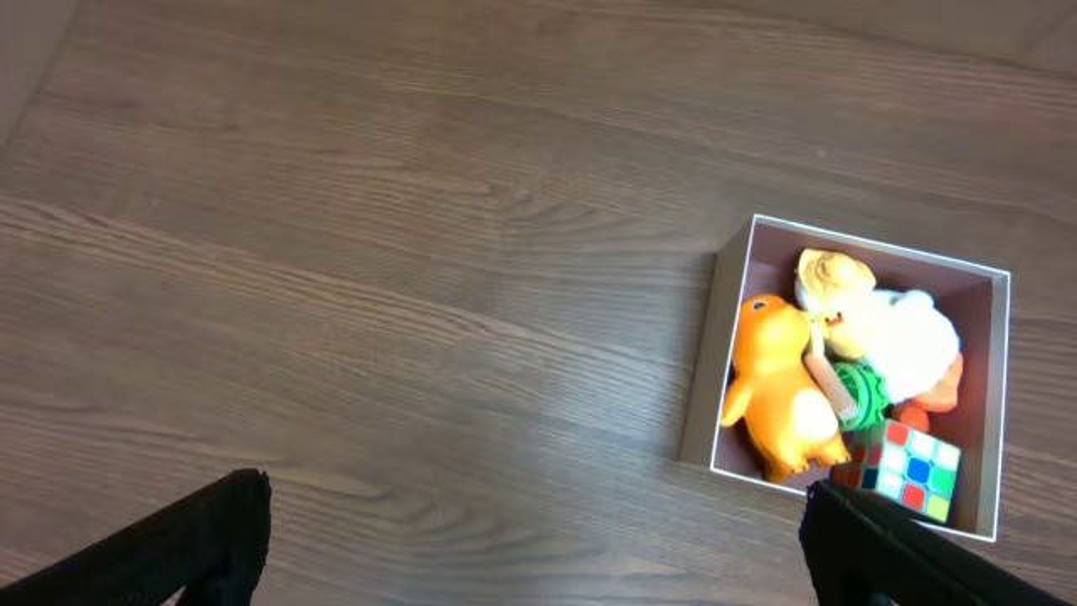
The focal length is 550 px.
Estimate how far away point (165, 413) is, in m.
0.468
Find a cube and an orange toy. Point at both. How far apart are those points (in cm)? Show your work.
Cube: pixel (902, 468), depth ≈ 39.5 cm
Orange toy: pixel (776, 396), depth ≈ 40.6 cm
Offset across the image ≈ 10.2 cm
Depth offset = 40.6 − 39.5 = 1.1 cm
Total distance = √(offset across the image² + depth offset²) = √(10.2² + 1.1²) = 10.3 cm
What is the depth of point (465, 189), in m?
0.514
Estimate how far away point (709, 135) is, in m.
0.526
